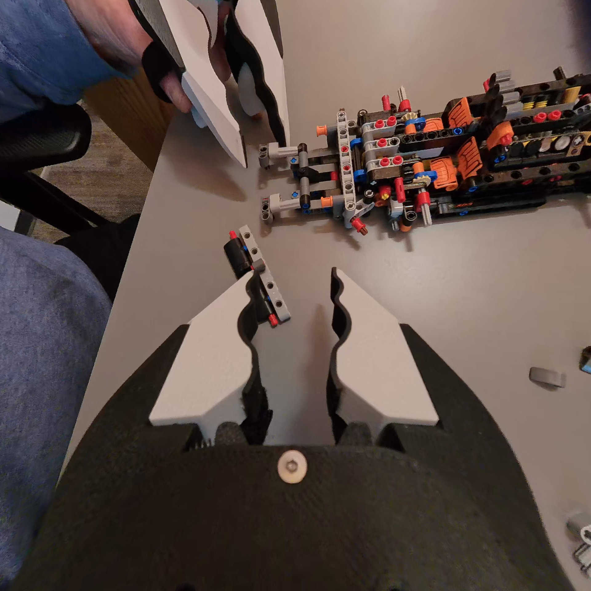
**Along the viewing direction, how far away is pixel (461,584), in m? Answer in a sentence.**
Relative to the camera, pixel (461,584) sits at a depth of 0.037 meters.

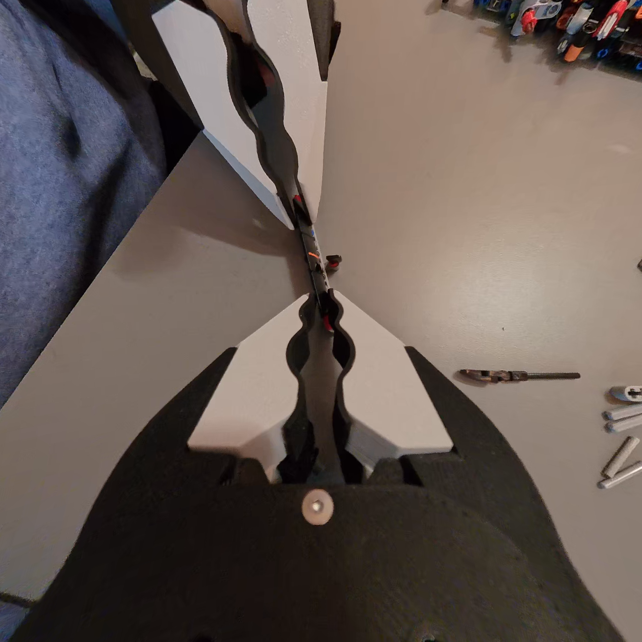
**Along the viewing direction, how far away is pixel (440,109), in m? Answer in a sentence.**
Relative to the camera, pixel (440,109) sits at a depth of 0.192 meters.

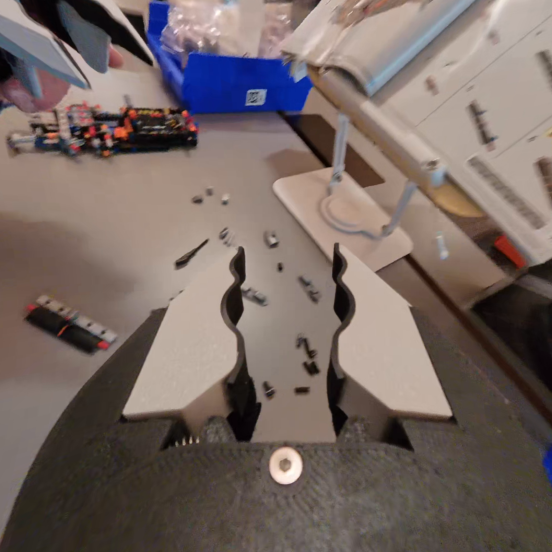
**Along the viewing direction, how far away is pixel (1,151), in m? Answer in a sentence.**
Relative to the camera, pixel (1,151) sits at a depth of 0.391 meters.

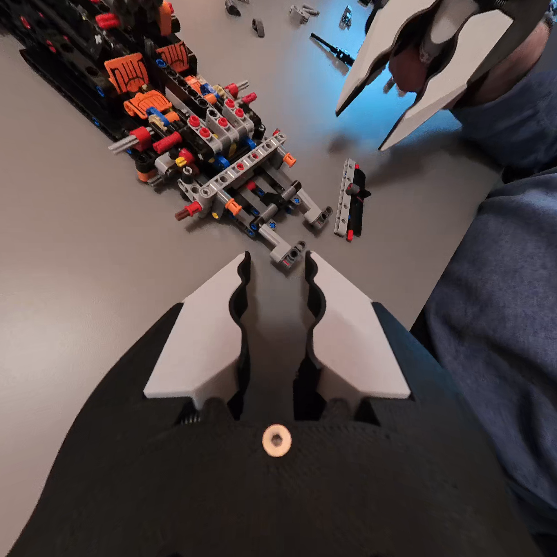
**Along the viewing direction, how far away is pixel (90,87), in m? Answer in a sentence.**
Relative to the camera, pixel (90,87) sits at a depth of 0.137 meters.

